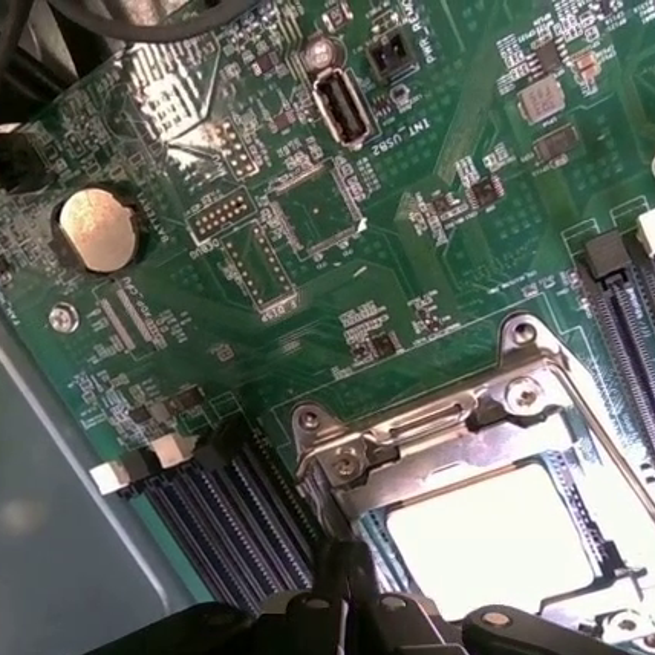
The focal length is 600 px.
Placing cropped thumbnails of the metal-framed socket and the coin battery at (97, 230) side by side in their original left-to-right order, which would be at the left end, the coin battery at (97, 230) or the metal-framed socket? the coin battery
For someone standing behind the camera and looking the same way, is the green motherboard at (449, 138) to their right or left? right
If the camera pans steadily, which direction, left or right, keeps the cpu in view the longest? right
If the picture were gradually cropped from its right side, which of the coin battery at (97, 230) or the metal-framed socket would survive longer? the coin battery
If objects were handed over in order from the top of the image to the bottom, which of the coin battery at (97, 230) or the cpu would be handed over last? the cpu
